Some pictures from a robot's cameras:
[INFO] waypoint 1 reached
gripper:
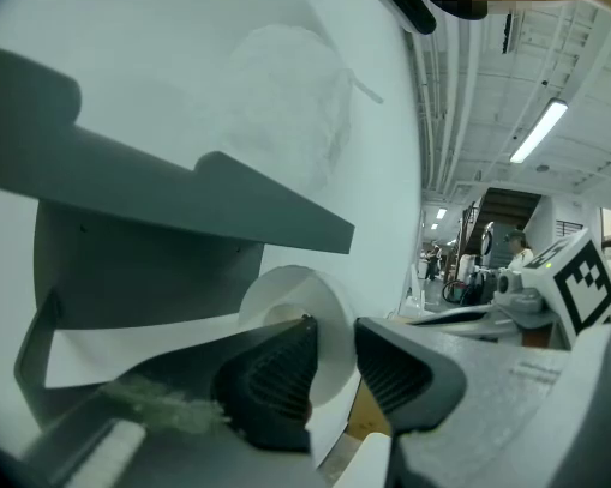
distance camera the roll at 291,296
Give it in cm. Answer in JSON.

{"result_cm": 11.3}

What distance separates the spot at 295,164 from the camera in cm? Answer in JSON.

{"result_cm": 18.5}

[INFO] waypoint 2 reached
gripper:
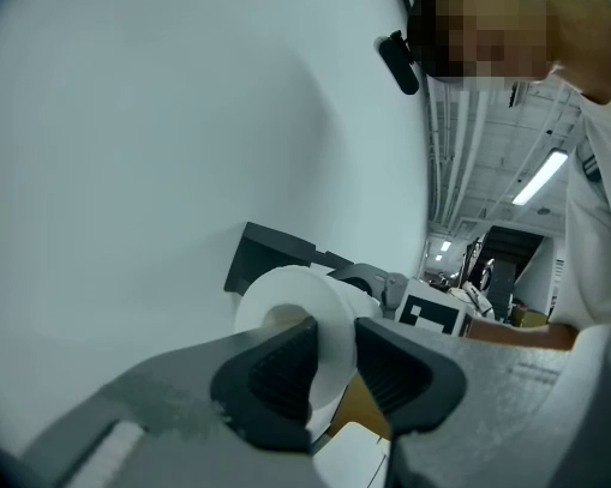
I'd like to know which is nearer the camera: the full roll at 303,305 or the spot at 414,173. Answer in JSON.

{"result": "full roll at 303,305"}

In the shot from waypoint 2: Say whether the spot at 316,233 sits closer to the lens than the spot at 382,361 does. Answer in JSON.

{"result": false}

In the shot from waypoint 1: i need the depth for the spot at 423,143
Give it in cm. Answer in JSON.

{"result_cm": 175.4}

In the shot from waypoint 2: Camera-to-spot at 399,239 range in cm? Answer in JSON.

{"result_cm": 104.8}

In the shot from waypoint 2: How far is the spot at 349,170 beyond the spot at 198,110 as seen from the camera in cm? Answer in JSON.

{"result_cm": 24.9}

